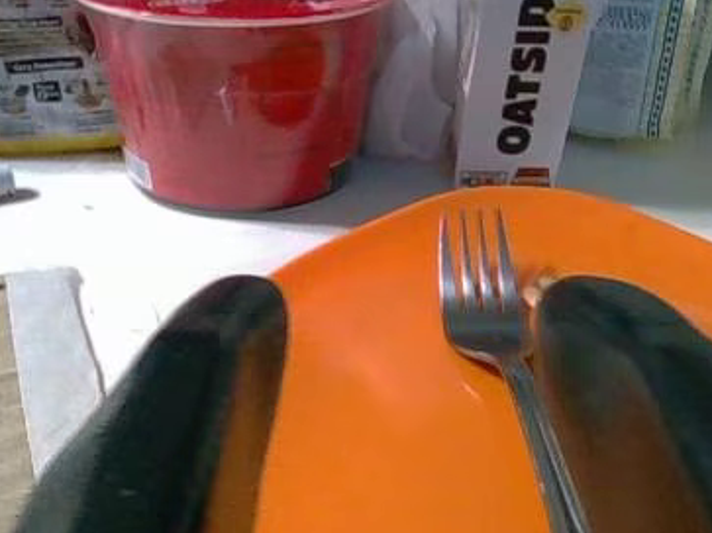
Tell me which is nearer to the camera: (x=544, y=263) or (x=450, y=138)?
(x=544, y=263)

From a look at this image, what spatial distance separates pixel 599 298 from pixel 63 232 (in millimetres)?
262

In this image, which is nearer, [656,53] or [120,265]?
[120,265]

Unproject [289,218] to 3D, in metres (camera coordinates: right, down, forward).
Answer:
(-0.028, -0.020, 0.327)

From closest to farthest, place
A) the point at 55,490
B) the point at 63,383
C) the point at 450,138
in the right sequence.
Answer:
the point at 55,490, the point at 63,383, the point at 450,138

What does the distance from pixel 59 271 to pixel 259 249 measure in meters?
0.073

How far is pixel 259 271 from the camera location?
292mm

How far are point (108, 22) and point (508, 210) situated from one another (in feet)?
0.537

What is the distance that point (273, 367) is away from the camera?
0.303 ft

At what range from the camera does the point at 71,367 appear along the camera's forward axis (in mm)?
237

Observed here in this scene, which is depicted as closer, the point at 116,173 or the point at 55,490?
the point at 55,490

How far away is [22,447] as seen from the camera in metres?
0.206

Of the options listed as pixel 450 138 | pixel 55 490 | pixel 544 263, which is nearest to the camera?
pixel 55 490

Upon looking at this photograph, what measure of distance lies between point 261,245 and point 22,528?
0.814ft

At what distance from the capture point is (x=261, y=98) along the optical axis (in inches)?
11.67

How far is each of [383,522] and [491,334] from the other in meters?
0.075

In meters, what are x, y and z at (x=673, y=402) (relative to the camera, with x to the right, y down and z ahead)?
(0.028, 0.012, 0.071)

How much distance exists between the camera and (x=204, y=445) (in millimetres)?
65

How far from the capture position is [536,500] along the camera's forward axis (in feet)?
0.615

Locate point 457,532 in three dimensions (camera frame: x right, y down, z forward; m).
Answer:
(0.023, 0.060, 0.180)

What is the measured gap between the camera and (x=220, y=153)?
309 millimetres

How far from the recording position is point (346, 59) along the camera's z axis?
0.303m

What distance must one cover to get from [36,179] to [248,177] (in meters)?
0.106
